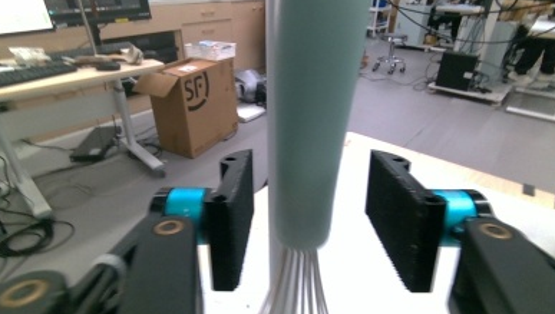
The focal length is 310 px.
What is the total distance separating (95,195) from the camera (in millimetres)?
1639

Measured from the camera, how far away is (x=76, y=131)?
2.30m

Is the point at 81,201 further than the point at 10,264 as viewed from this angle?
Yes

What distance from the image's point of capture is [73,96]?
1.72 m

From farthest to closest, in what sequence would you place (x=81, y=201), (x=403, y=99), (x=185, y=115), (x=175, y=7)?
(x=403, y=99) > (x=175, y=7) > (x=185, y=115) > (x=81, y=201)

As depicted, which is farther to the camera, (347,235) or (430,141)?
(430,141)

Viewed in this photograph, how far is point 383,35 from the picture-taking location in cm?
546.3

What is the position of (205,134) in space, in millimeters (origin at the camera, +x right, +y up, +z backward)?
(-466, 150, -2041)

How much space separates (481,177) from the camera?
70.8 cm

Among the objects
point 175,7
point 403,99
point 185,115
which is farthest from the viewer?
point 403,99

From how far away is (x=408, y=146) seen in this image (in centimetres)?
216.8

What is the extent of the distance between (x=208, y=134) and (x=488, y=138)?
204.7cm

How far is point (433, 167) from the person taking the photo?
73.1cm

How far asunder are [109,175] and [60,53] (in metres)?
0.68

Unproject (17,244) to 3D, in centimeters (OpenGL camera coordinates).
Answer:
(-111.0, -37.5, -133.2)

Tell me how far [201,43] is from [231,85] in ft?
1.07

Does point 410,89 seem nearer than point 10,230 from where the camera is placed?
No

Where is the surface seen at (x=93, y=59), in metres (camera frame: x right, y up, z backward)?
(-0.854, 0.455, -1.456)

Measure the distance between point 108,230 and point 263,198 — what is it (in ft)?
3.65

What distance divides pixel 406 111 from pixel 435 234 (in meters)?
2.94

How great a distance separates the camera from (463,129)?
2427 mm

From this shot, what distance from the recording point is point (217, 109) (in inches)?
82.28

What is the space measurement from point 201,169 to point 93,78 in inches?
30.14
